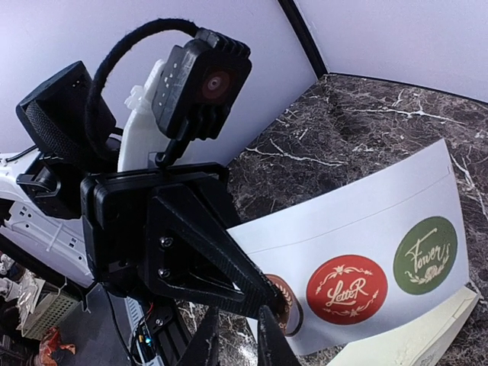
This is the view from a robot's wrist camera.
Prompt: Where is the red sticker at (348,287) left-right relative to the gripper fingers, and how far?
Response: 1.6 in right

Prompt: In which direction and by how much should the end effector translate sideways to align with the green sticker at (428,249)?
Response: 2.8 in right

Prompt: In the camera on the hand, the red sticker at (348,287) is how much up or down from the gripper center line?
Response: 0.5 in up

